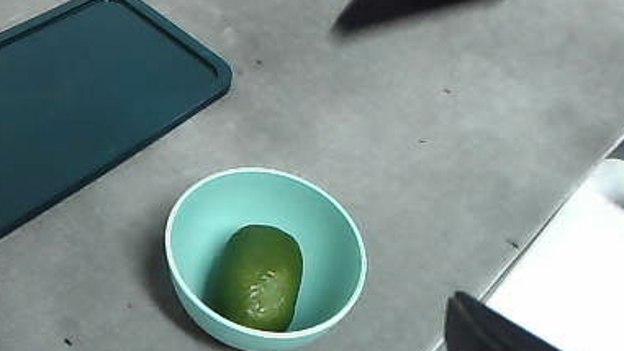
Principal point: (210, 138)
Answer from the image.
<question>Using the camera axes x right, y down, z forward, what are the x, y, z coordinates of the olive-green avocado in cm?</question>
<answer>(2.9, 7.9, 42.9)</answer>
